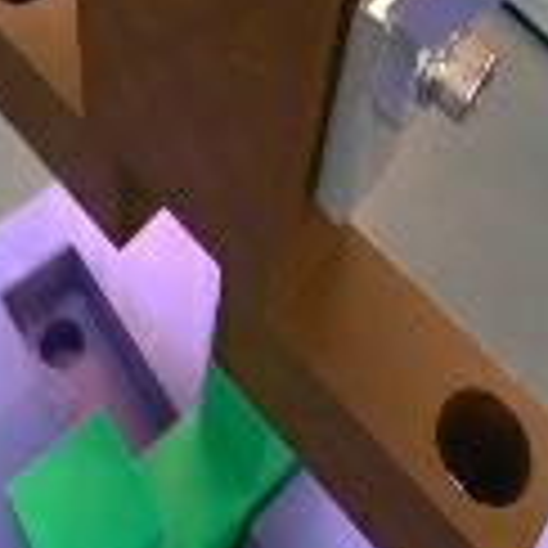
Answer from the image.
how far away is the spot at 424,240 from the camera in this shot
Answer: The spot at 424,240 sits 382 mm from the camera.
Please tell me the depth of the spot at 415,303 as seen from the camera.
Answer: Relative to the camera, the spot at 415,303 sits at a depth of 170 mm.
How far away from the viewer does the spot at 532,411 sit?
Answer: The distance from the camera to the spot at 532,411 comes out to 161 mm.
How far off is the spot at 523,267 from whoever took this picture?
Answer: The estimated depth of the spot at 523,267 from the camera is 385 mm.
Could you estimate how far the spot at 424,361 is from the camera?
Answer: The photo places the spot at 424,361 at a depth of 163 mm.
Camera-to-spot at 352,406 range?
Answer: The spot at 352,406 is at a depth of 154 mm.
